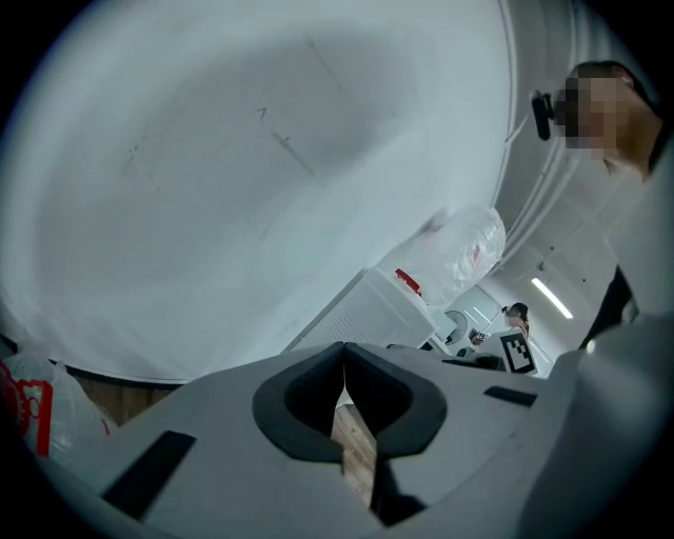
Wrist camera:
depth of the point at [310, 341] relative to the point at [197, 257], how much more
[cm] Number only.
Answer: 36.6
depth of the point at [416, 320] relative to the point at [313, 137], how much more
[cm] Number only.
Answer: 21.4
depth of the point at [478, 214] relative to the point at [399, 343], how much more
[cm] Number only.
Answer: 7.9
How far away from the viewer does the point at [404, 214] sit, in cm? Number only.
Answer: 46.2
